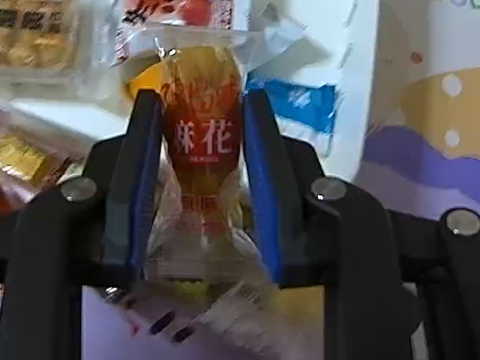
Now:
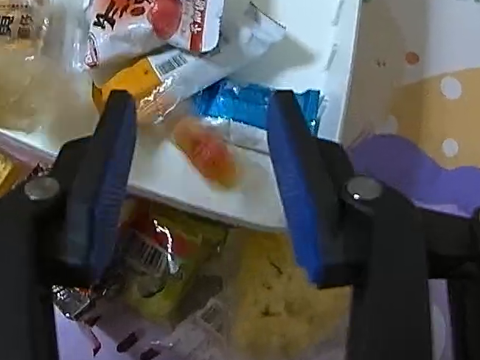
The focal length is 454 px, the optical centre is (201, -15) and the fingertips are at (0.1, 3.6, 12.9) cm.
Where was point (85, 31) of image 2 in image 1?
[112, 27]
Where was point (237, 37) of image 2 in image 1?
[261, 35]
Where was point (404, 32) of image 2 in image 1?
[408, 34]
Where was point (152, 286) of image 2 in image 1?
[187, 269]
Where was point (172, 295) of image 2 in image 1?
[207, 275]
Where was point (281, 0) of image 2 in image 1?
[295, 3]
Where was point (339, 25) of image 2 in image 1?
[352, 26]
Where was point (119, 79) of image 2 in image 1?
[148, 75]
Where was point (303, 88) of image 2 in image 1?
[320, 84]
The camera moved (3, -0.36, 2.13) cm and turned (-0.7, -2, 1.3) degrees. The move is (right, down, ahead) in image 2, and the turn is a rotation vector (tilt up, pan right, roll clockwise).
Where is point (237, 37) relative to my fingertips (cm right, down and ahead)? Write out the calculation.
Same point in image 1: (261, 35)
Lens distortion: small
Corrected for the turn = (261, 35) rotated by (0.7, 2, -1.3) degrees = (278, 28)
Shift in x = 278 − 237 = 41 px
Pixels from centre = 278 − 201 = 77 px
Depth = (focal length × move right − pixels from centre × move ahead) ÷ shift = (454 × 3 − 77 × 2.13) ÷ 41 = (1362 − 164.01) ÷ 41 = 1197.99 ÷ 41 = 29.2 cm
Right of the camera = (x − centre x) × depth ÷ focal length = (237 − 201) × 29.2 ÷ 454 = 2.3 cm
Down from the camera = (y − centre y) × depth ÷ focal length = (37 − (-15)) × 29.2 ÷ 454 = 3.3 cm
Offset = (right, down, depth) − fingertips = (2.3, 3.3, 29.2) − (0.1, 3.6, 12.9) = (2.2, -0.3, 16.3) cm
Would closing now pinch that exact spot? no
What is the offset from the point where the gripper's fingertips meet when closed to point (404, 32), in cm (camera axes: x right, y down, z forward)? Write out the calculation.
Same point in image 1: (408, 34)
Lens distortion: too large to triangulate
Depth ≈ 30.8 cm
Right of the camera ≈ 14.9 cm
Down from the camera ≈ 3.5 cm
Offset = (right, down, depth) − fingertips = (14.9, 3.5, 30.8) − (0.1, 3.6, 12.9) = (14.8, -0.1, 17.9) cm
Would closing now pinch that exact spot? no
